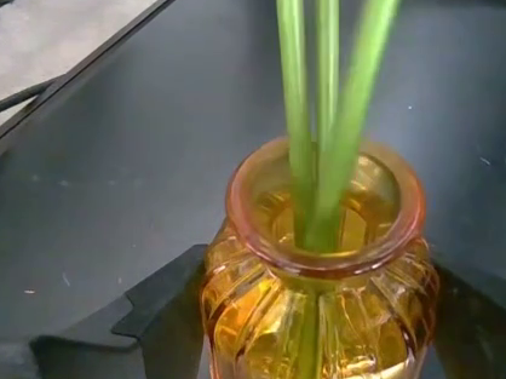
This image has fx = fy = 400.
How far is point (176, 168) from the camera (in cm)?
22.8
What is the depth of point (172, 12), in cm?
31.5
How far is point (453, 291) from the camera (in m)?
0.085
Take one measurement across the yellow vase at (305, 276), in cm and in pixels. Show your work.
Physical size ≈ 5.1 cm
Edge pixels: (206, 276), (437, 276)
Size in the image = 437 - 206 = 231 px
